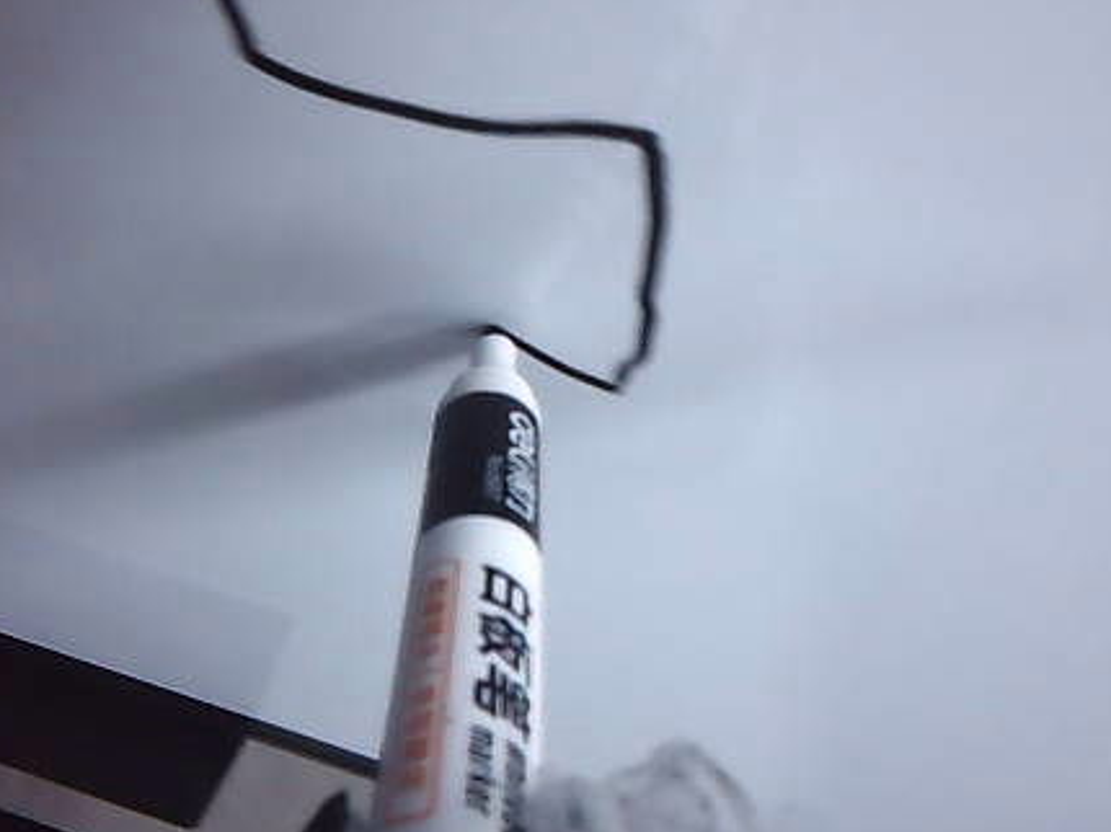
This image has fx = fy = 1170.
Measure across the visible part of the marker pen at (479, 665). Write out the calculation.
Physical span ≈ 1.4 cm
Opposite edges: (400, 655), (541, 673)
Span in pixels = √((541 − 400)² + (673 − 655)²) = 142 px
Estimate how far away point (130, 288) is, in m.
0.206
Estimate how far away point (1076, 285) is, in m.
0.148
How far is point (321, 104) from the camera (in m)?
0.159
